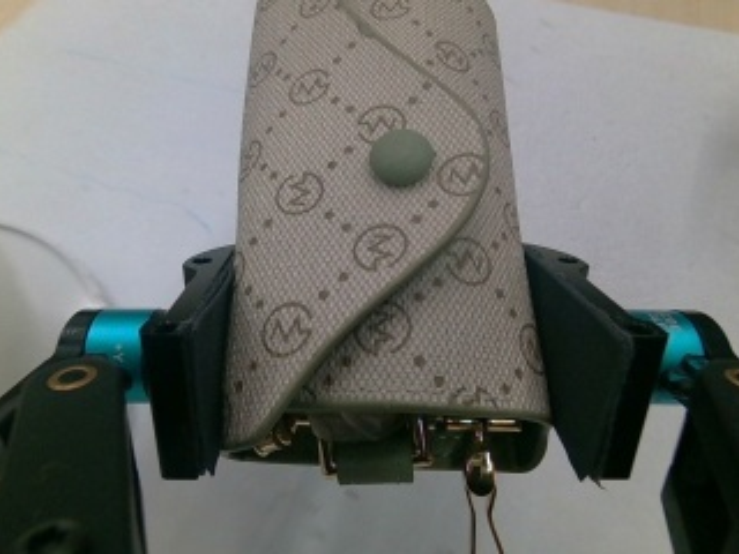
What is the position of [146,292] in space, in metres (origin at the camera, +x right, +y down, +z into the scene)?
(-0.087, 0.006, 0.190)

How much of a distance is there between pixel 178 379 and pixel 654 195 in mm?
210

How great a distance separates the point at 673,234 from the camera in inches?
8.04

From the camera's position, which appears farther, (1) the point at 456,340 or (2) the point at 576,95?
(2) the point at 576,95

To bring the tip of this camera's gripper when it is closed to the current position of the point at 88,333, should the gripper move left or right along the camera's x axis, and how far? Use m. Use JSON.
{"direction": "left", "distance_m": 0.048}

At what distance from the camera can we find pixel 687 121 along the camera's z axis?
235 millimetres

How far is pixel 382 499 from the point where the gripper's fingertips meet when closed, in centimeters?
7.3

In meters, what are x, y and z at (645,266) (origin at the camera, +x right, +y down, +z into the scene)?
(0.104, -0.004, 0.197)

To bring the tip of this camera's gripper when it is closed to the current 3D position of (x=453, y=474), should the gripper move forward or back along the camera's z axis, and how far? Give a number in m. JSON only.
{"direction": "forward", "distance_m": 0.045}

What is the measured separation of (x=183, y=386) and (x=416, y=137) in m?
0.052

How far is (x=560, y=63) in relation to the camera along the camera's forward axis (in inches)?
10.05

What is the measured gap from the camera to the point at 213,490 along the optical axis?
0.508 feet

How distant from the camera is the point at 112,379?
0.066 m

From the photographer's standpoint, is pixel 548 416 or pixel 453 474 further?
pixel 453 474

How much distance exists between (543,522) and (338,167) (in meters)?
0.129

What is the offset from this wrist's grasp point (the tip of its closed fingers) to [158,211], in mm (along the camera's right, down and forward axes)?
(-93, -36, 95)

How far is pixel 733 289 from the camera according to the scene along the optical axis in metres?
0.192

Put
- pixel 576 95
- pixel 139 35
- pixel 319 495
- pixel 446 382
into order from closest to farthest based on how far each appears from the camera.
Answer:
pixel 446 382 < pixel 319 495 < pixel 576 95 < pixel 139 35

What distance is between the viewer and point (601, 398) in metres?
0.076

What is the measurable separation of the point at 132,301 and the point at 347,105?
14.0cm

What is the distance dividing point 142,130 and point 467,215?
0.207 m

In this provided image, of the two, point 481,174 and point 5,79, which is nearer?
point 481,174

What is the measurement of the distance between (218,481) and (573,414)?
11.8cm

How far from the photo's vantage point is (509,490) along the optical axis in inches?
6.16

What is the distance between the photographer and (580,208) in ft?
0.691

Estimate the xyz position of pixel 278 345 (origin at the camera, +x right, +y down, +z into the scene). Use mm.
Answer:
(-14, 10, 75)

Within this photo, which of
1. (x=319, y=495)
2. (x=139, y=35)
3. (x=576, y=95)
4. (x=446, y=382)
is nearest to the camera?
(x=446, y=382)
